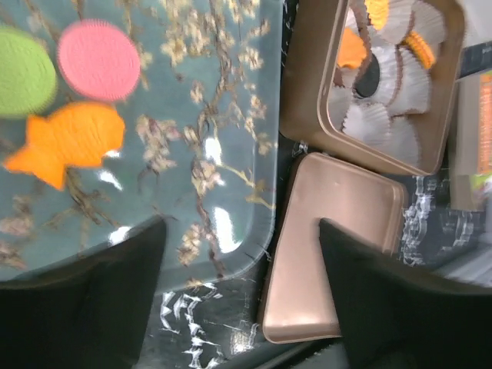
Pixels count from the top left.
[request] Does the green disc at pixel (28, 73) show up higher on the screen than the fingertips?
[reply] Yes.
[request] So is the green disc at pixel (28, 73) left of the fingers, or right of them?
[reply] The answer is left.
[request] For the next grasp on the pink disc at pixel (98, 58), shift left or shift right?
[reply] Left, I think.
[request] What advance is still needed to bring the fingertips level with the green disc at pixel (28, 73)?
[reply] 6.4 cm or so.
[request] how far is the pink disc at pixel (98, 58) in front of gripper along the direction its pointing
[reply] About 8.8 cm.
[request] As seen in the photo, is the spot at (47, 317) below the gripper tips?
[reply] Yes.
